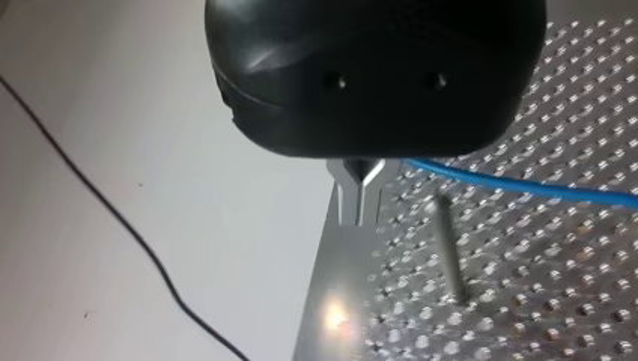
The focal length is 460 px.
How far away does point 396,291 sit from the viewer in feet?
1.120

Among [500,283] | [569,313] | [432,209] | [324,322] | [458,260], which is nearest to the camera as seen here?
[432,209]

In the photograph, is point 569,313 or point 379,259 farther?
point 379,259

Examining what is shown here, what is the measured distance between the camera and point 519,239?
33.1cm

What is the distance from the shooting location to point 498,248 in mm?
333

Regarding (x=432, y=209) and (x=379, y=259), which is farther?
(x=379, y=259)

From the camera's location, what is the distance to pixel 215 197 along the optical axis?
442 millimetres

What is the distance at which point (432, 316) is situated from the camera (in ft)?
1.069

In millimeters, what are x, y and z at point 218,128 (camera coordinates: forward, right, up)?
(487, -112, 70)

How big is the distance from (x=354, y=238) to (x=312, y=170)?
0.081 meters

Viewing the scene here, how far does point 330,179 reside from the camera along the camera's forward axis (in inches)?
15.95

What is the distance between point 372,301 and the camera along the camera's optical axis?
0.343m

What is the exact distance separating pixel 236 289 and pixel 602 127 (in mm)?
317

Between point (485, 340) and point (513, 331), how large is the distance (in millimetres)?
20

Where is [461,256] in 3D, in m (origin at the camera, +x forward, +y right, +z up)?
(0.339, 0.101, -0.046)

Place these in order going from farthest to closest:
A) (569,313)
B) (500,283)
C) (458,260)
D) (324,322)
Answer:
(324,322)
(500,283)
(569,313)
(458,260)

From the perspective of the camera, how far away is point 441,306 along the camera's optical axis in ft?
1.073

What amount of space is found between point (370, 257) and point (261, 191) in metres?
0.127

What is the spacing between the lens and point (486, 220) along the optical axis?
0.344m

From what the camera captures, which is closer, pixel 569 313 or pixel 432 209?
pixel 432 209

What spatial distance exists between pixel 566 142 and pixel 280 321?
10.30 inches

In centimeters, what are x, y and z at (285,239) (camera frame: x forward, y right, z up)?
(39.2, -3.4, -3.9)

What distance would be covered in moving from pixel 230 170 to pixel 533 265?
0.921 feet
